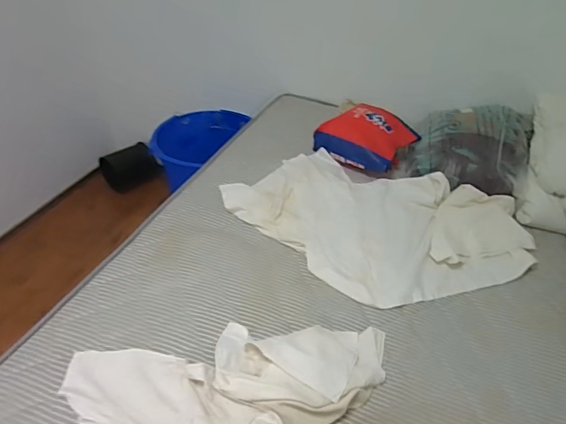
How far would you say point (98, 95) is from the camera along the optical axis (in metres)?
2.272

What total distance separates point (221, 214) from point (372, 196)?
0.496 m

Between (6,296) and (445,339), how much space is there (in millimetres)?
1629

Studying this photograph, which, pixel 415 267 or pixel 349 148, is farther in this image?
pixel 349 148

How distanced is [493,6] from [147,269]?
1.838 meters

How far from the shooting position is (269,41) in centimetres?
249.0

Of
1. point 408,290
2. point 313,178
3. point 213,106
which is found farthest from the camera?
point 213,106

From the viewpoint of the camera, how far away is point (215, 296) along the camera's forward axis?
1.123 metres

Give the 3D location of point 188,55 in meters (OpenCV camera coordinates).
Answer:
(-0.521, -0.874, 2.449)

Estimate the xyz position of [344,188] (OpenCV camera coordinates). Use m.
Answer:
(0.209, -0.080, 1.427)

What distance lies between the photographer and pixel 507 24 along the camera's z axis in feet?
6.092

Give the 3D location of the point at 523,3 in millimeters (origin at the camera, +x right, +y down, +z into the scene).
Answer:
(1031, -894, 1759)

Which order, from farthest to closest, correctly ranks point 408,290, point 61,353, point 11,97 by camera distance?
point 11,97 > point 408,290 > point 61,353

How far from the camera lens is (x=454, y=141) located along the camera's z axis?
1382 millimetres

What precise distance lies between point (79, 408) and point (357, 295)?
67.7 cm

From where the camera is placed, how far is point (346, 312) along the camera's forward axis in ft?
3.609

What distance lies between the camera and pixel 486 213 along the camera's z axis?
1.348 meters

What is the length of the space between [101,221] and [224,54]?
1.144m

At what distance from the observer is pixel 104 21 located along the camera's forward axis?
7.186ft

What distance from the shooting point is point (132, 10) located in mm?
2231

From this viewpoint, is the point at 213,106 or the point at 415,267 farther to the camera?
the point at 213,106

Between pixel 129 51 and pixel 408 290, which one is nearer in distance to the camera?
pixel 408 290

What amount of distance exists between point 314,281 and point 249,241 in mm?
232
